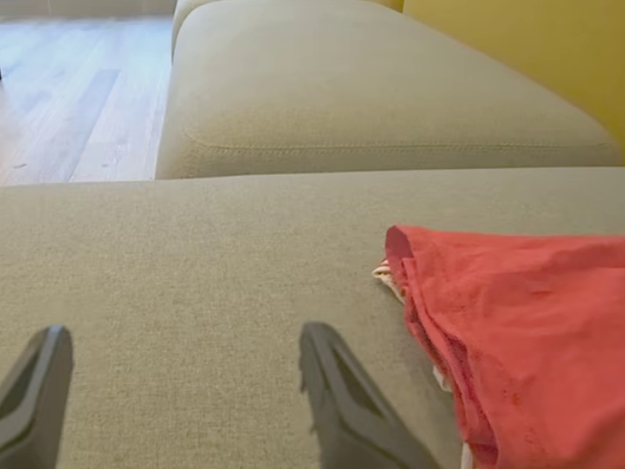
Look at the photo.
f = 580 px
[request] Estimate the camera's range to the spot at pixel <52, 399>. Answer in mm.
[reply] 77 mm
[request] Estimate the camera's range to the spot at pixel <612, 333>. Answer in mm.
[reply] 268 mm
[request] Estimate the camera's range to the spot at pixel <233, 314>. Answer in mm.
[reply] 309 mm
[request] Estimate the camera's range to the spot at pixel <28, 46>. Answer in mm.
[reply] 2722 mm
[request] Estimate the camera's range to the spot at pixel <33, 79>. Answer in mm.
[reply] 2179 mm
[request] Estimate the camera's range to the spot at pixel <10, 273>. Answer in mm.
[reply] 334 mm
